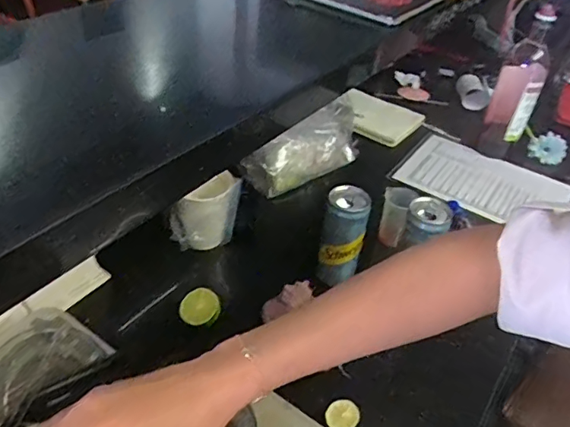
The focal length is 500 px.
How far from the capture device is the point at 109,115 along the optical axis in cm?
245.7

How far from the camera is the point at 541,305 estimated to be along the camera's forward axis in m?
0.293

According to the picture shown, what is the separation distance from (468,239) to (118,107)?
2364 millimetres

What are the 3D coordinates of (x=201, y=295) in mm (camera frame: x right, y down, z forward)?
(-106, 105, 631)

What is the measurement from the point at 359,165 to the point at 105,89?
5.981ft

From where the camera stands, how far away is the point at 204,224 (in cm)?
69.5

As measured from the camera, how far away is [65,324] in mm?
535

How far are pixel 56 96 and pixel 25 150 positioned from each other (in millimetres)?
306

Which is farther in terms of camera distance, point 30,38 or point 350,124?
point 30,38

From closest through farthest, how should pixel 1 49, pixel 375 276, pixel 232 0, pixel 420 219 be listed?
pixel 375 276 → pixel 420 219 → pixel 1 49 → pixel 232 0

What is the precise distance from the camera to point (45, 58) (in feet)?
7.192

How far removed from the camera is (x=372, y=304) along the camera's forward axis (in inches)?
13.79

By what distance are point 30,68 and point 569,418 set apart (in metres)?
2.322

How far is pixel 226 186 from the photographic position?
69.7cm

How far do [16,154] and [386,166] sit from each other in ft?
6.656

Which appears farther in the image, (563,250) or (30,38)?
(30,38)

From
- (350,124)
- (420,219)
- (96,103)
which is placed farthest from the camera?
(96,103)

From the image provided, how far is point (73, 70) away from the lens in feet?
7.470

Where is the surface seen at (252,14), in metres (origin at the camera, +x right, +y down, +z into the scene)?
(-0.171, -1.056, 2.627)

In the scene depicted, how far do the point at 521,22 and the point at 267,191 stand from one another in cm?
77.5

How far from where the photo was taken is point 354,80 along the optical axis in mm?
1146

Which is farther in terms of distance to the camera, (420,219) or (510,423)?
(510,423)

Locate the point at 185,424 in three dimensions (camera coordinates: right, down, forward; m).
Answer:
(-0.060, 0.127, 0.300)
